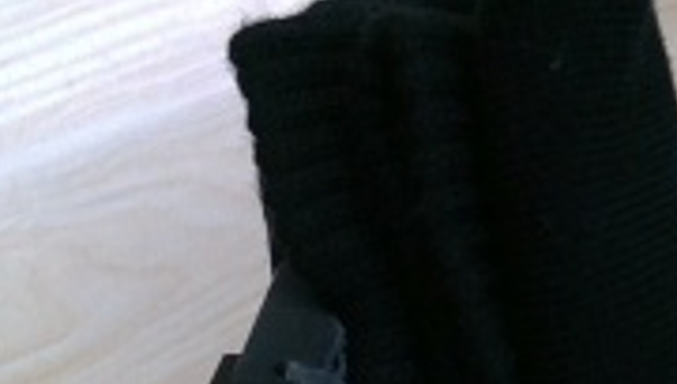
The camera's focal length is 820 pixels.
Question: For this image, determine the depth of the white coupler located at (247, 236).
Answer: not visible

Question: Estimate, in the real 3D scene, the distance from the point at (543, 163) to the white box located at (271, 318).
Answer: white box not visible

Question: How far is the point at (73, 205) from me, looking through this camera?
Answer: 22.9 centimetres

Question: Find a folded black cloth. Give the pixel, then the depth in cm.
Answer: (502, 197), 7.6 centimetres

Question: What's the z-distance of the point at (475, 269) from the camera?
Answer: 7.7 centimetres

